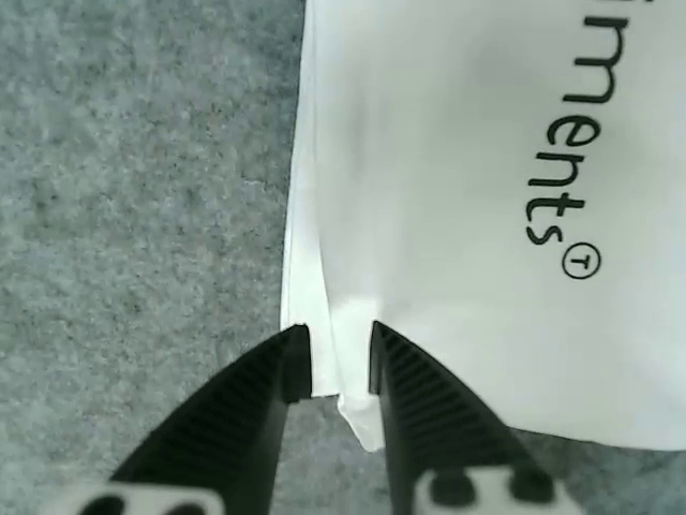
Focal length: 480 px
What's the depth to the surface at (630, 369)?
15.5 centimetres

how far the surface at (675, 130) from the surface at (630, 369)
7.5 centimetres

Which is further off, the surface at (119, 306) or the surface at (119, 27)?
the surface at (119, 306)

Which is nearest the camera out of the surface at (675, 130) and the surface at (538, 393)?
the surface at (675, 130)

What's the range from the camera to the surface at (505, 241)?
14.2 centimetres

